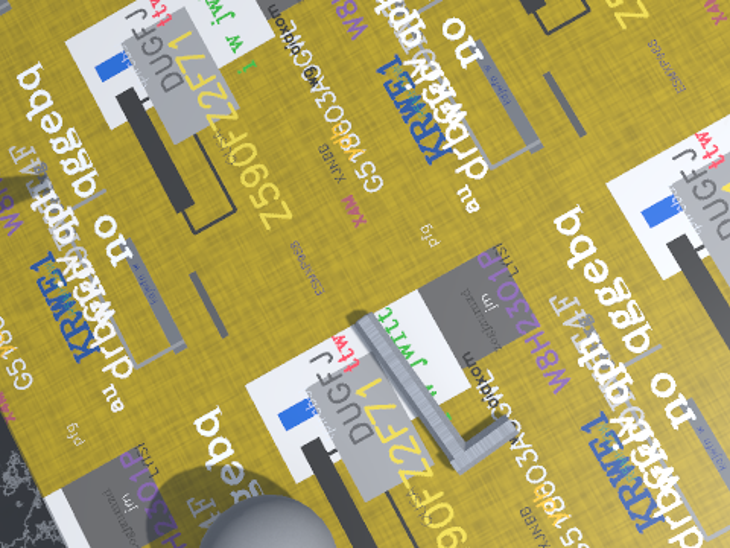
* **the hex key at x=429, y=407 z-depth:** 373 millimetres
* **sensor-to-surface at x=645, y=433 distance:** 371 millimetres
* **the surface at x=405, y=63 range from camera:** 396 millimetres
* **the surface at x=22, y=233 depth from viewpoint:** 407 millimetres
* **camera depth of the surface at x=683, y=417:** 370 millimetres
